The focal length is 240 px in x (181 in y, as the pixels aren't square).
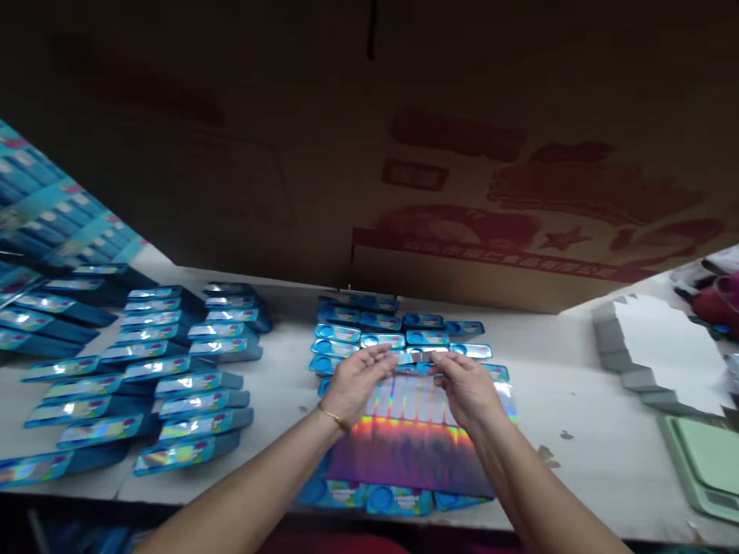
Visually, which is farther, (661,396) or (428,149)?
(661,396)

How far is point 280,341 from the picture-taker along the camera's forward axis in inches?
20.49

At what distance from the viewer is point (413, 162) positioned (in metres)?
0.261

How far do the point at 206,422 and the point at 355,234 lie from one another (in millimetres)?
412

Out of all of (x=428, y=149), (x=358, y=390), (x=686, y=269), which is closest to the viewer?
(x=428, y=149)

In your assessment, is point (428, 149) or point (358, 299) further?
point (358, 299)

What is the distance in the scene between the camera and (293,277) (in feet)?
2.138

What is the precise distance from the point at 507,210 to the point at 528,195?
33mm

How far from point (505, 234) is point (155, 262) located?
31.21 inches

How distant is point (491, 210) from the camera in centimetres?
31.2

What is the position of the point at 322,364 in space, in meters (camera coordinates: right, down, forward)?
(-0.077, 0.196, 0.411)

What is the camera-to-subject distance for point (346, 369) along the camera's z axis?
0.305 meters

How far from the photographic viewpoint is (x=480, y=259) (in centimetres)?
40.9

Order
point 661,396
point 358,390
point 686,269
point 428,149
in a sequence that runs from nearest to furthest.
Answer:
point 428,149
point 358,390
point 661,396
point 686,269

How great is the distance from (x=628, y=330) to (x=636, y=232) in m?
0.395

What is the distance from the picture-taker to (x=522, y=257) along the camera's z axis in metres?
0.397

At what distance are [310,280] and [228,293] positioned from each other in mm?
213

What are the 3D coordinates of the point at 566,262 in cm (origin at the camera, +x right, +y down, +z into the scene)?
(34.5, -3.4, 39.5)

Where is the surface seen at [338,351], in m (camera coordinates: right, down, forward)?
(-0.053, 0.173, 0.424)

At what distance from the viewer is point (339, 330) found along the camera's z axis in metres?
0.443

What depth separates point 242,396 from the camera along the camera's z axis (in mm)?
450

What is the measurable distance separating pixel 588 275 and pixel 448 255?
26.9 centimetres

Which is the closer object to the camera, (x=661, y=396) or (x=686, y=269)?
(x=661, y=396)
